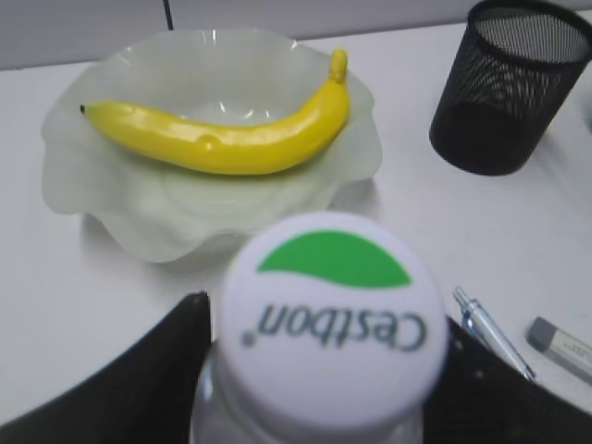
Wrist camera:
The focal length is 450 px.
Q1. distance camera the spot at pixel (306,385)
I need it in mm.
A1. 62

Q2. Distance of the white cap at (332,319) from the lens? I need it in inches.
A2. 2.6

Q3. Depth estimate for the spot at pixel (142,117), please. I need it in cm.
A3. 30.2

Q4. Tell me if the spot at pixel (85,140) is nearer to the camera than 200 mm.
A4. no

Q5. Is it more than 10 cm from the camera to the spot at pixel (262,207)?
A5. yes

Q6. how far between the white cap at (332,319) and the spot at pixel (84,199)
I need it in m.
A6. 0.244

